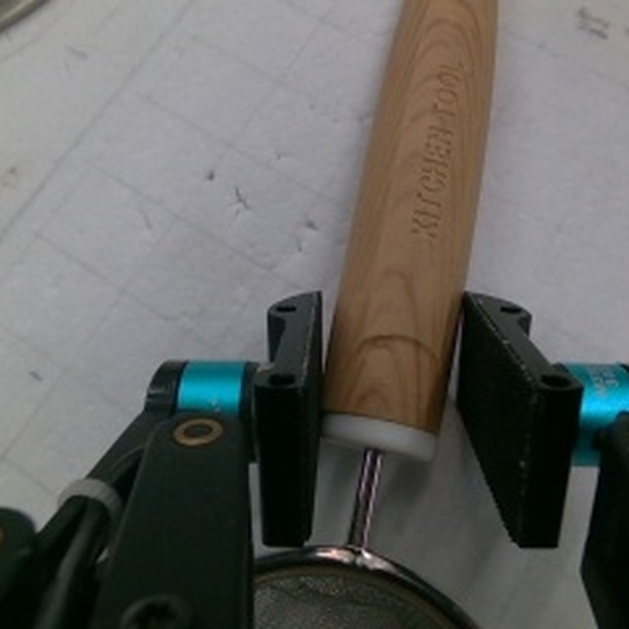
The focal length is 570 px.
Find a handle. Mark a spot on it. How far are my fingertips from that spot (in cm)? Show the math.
Where the fingertips would meet: at (390, 346), depth: about 11.2 cm
Handle: at (389, 349), depth: about 7.9 cm
Forward = object depth - fingertip depth = 7.9 - 11.2 = -3.3 cm
Right of the fingertips: about -0.3 cm
Down from the fingertips: about -0.2 cm
Distance = sqrt(forward^2 + right^2 + down^2) = sqrt((-3.3)^2 + (-0.3)^2 + (-0.2)^2) = 3.3 cm
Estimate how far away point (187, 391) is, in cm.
7.6
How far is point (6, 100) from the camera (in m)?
0.13
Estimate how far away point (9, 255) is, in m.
0.12
